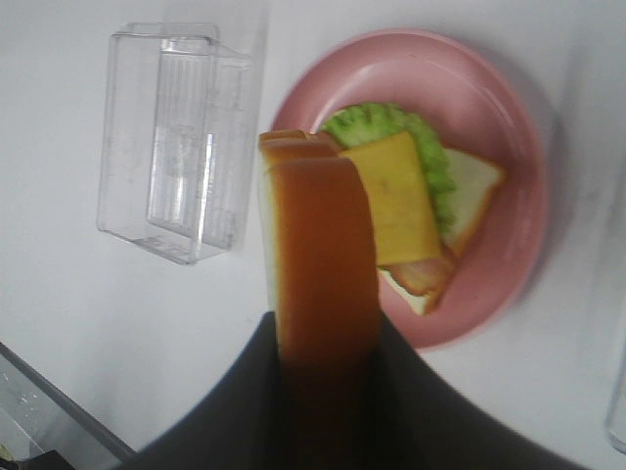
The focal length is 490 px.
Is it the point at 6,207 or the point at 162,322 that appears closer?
the point at 162,322

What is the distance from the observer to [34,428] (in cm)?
116.1

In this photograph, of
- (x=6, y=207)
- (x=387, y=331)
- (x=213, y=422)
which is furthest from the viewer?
(x=6, y=207)

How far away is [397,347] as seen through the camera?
96 millimetres

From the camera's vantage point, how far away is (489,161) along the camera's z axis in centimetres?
29.7

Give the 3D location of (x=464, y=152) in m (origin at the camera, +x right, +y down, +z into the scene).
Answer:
(0.092, -0.040, 0.300)

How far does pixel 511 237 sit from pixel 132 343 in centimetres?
41.4

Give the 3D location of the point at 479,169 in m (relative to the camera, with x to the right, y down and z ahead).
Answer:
(0.099, -0.028, 0.292)

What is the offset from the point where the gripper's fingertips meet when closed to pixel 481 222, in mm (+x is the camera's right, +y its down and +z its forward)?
(105, -28, 187)

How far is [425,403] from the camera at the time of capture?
0.251 feet

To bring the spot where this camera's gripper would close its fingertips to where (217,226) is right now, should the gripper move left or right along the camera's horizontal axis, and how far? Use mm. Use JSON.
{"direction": "left", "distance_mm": 88}

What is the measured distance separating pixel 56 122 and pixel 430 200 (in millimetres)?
499

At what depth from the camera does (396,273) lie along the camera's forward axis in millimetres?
319

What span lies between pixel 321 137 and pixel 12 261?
1.815ft

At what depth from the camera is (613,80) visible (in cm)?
27.3

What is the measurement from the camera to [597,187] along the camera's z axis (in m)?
0.281

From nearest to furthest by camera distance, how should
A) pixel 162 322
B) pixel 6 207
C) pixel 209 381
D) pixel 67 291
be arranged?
pixel 209 381, pixel 162 322, pixel 67 291, pixel 6 207

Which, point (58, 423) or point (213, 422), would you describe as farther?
point (58, 423)

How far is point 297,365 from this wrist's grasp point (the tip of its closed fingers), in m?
0.031

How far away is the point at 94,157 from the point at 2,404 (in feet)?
3.409

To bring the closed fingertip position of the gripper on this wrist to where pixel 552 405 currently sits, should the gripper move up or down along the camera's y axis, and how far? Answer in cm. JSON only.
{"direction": "down", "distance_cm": 8.3}

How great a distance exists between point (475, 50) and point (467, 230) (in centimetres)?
11.6

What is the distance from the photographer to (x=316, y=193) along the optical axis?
0.091m

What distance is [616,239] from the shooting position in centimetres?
27.7

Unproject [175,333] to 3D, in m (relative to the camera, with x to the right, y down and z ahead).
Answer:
(-0.138, 0.117, 0.493)

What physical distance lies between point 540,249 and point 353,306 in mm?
247
